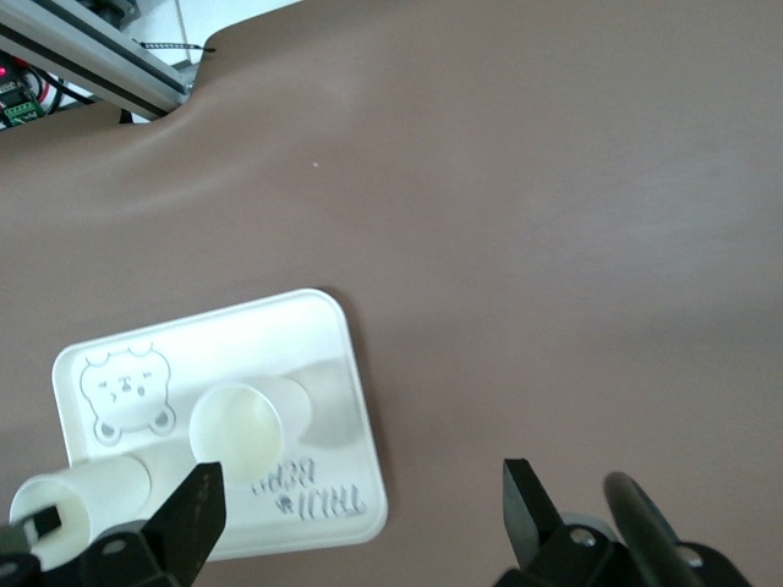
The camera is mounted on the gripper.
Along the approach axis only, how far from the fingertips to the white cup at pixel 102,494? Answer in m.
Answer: 0.220 m
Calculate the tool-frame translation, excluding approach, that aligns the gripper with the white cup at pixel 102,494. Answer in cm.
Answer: 23.4 cm left and 13.5 cm down
